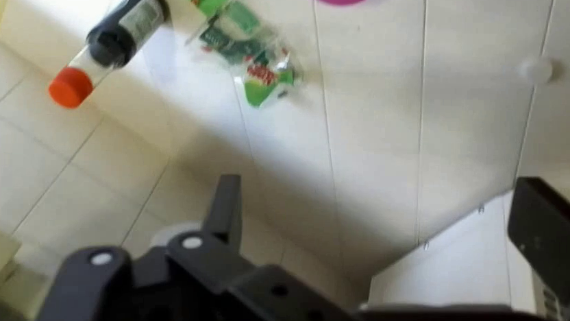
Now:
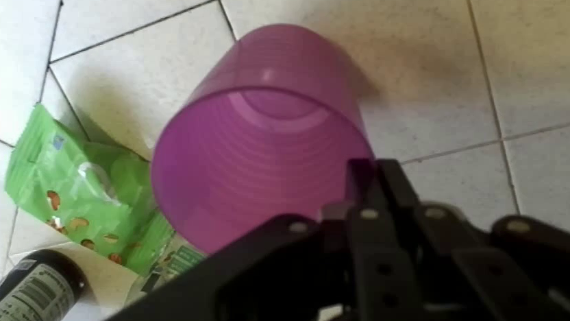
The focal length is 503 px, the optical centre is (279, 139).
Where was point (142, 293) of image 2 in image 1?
[208, 25]
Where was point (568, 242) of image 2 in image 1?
on the gripper
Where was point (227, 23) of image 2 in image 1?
out of view
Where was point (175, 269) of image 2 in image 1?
[229, 14]
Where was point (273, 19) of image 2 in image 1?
out of view
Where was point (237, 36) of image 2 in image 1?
out of view
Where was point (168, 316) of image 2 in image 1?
on the gripper
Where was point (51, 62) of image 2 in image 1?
out of view
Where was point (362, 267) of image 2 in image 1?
on the gripper
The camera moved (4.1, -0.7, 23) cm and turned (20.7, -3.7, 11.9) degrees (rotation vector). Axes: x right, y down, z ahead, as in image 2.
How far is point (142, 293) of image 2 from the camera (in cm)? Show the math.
Same point in image 1: (208, 25)
Lens distortion: small
Without the rotation = (208, 25) rotated by (-20.7, 3.7, -11.9) degrees = (239, 221)
Shift in x = 239 − 142 = 97 px
Pixels from centre = 239 − 279 = -40 px
Depth = (focal length × move right − pixels from centre × move ahead) / shift = (503 × 4.1 − (-40) × 23) / 97 = (2062.3 − (-920)) / 97 = 2982.3 / 97 = 30.7 cm
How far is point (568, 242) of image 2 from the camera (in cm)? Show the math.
Same point in image 1: it moves with the camera, so can't triangulate
Estimated depth ≈ 11.4 cm
